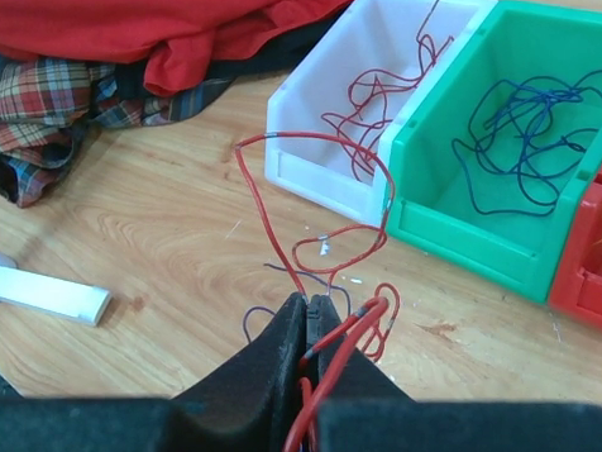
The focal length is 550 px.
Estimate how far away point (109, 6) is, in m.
0.531
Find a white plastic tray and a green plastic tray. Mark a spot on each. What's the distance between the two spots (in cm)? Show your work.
White plastic tray: at (369, 39), depth ≈ 46.5 cm
Green plastic tray: at (533, 39), depth ≈ 38.5 cm
Difference across the image ≈ 11.4 cm
Depth difference = 46.5 - 38.5 = 8.0 cm
Total distance = √(difference across the image² + depth difference²) = √(11.4² + 8.0²) = 13.9 cm
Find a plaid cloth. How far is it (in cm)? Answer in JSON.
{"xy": [34, 108], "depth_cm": 54.5}
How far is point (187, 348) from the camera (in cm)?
42.4
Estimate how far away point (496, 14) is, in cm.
37.8
